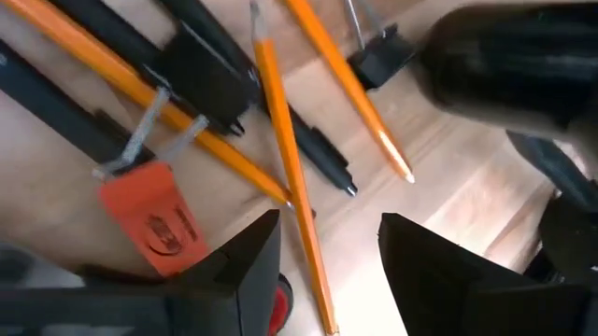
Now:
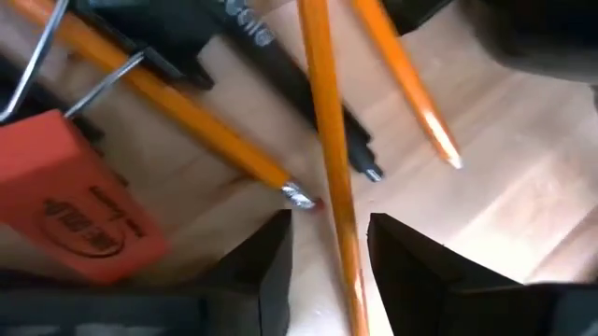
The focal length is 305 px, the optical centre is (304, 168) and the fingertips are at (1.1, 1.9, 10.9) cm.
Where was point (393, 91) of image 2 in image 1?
[362, 129]
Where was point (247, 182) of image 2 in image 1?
[262, 198]
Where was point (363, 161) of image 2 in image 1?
[343, 180]
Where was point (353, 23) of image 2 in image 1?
[336, 85]
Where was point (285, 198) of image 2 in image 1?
[287, 209]
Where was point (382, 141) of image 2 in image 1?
[356, 165]
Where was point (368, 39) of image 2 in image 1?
[345, 94]
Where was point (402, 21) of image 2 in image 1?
[368, 82]
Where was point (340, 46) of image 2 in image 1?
[326, 100]
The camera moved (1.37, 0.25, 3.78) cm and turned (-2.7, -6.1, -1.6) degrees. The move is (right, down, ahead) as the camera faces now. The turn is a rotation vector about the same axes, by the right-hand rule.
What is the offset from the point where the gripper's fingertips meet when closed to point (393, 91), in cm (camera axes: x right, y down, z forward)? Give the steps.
Match in image 1: (362, 129)
Lens distortion: small
Corrected for the turn = (362, 129) rotated by (2.7, 6.1, 1.6) degrees = (398, 115)
Parallax in y = 115 - 91 = 24 px
Pixels from centre = 115 - 168 = -53 px
Depth = (focal length * move down - pixels from centre * move ahead) / parallax = (305 * 0.25 - (-53) * 3.78) / 24 = (76.25 - (-200.34)) / 24 = 276.59 / 24 = 11.5 cm
Right of the camera = (x - centre x) * depth / focal length = (393 - 304) * 11.5 / 305 = 3.4 cm
Down from the camera = (y - centre y) * depth / focal length = (91 - 168) * 11.5 / 305 = -2.9 cm
From the fingertips = (right, down, depth) - fingertips = (3.4, -2.9, 11.5) - (1.1, 1.9, 10.9) = (2.3, -4.8, 0.6) cm
Is that point where the fingertips would close? no
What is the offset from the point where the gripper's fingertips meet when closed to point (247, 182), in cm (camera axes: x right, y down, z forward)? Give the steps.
Match in image 1: (262, 198)
Lens distortion: small
Corrected for the turn = (262, 198) rotated by (2.7, 6.1, 1.6) degrees = (294, 183)
Parallax in x = 294 - 247 = 47 px
Pixels from centre = 294 - 304 = -10 px
Depth = (focal length * move right - pixels from centre * move ahead) / parallax = (305 * 1.37 - (-10) * 3.78) / 47 = (417.85 - (-37.8)) / 47 = 455.65 / 47 = 9.7 cm
Right of the camera = (x - centre x) * depth / focal length = (247 - 304) * 9.7 / 305 = -1.8 cm
Down from the camera = (y - centre y) * depth / focal length = (182 - 168) * 9.7 / 305 = 0.4 cm
From the fingertips = (right, down, depth) - fingertips = (-1.8, 0.4, 9.7) - (1.1, 1.9, 10.9) = (-2.9, -1.5, -1.2) cm
Is that point where the fingertips would close? maybe
